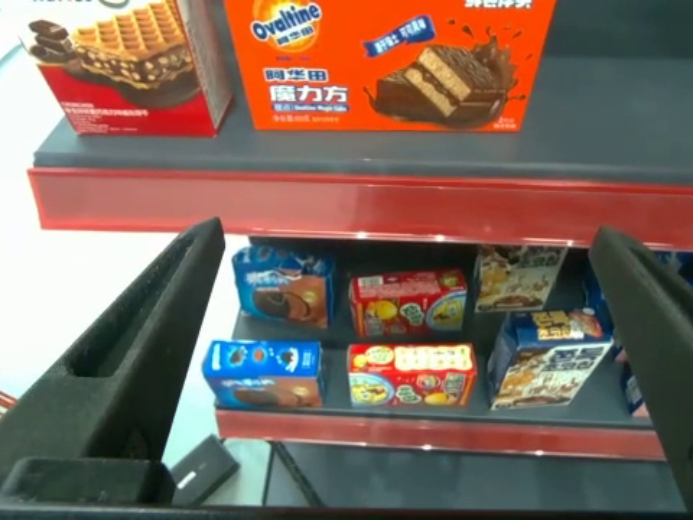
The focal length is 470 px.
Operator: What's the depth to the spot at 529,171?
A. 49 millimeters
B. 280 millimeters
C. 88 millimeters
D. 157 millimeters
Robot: B
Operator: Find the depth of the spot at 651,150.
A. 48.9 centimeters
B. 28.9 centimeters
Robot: B
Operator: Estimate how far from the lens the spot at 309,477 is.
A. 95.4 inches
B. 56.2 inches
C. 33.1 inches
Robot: C
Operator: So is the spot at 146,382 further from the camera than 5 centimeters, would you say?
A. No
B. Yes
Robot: B
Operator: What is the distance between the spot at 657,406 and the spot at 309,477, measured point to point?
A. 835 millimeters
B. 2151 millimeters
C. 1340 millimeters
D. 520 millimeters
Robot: A
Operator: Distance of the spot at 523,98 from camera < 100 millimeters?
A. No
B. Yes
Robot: A
